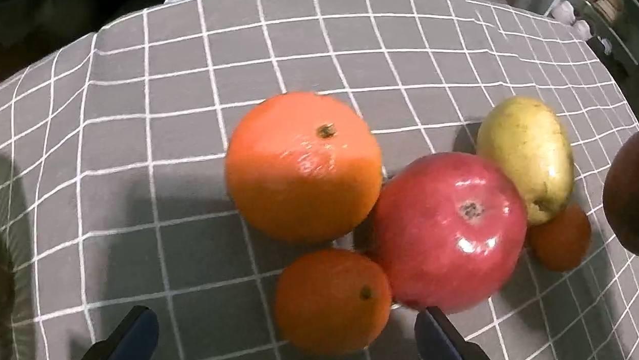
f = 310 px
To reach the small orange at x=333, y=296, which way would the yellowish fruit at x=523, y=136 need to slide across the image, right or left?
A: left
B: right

A: left

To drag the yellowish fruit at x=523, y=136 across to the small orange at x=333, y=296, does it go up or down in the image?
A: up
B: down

B: down

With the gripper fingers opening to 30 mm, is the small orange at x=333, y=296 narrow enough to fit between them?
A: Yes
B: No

B: No

